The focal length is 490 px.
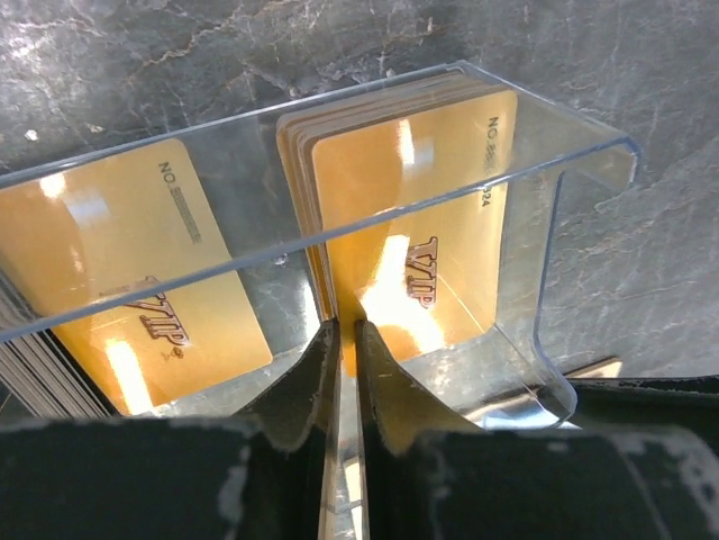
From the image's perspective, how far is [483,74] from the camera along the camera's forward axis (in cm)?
13.3

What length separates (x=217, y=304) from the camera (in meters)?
0.151

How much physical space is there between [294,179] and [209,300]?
0.050 meters

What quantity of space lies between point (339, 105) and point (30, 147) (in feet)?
0.245

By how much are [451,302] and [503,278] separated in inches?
1.94

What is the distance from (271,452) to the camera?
0.126ft

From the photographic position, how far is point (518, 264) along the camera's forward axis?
19.4 centimetres

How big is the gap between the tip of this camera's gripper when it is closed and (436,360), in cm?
7.7

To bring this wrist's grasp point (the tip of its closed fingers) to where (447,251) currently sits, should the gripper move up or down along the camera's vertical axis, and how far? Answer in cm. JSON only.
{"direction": "up", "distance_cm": 2.4}

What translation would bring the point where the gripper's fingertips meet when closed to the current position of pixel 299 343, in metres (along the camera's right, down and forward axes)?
(-0.019, 0.008, 0.030)

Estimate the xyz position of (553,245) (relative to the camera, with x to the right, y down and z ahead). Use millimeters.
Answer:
(77, -10, 194)

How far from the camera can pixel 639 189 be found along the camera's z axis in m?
0.193

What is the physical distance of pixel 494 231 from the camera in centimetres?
14.5

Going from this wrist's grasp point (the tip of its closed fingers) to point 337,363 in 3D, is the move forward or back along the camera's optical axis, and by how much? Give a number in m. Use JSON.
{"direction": "back", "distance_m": 0.039}

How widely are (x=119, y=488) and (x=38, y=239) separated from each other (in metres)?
0.112

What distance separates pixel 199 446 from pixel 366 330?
0.332 ft

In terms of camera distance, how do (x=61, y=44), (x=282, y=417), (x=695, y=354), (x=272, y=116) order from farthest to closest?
(x=695, y=354) > (x=272, y=116) > (x=61, y=44) > (x=282, y=417)

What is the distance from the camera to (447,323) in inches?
6.37

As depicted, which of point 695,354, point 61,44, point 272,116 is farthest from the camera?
point 695,354

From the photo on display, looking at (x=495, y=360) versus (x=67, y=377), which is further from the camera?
(x=495, y=360)

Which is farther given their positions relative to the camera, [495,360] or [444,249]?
[495,360]

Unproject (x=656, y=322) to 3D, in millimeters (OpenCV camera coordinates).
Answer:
(157, 28, 257)

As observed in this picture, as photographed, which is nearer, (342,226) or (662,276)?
(342,226)

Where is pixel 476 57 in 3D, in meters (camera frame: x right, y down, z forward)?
(0.033, -0.060, 0.138)

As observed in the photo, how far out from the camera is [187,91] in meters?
0.118

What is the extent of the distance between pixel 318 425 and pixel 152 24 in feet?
0.310

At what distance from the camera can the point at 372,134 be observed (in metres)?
0.112
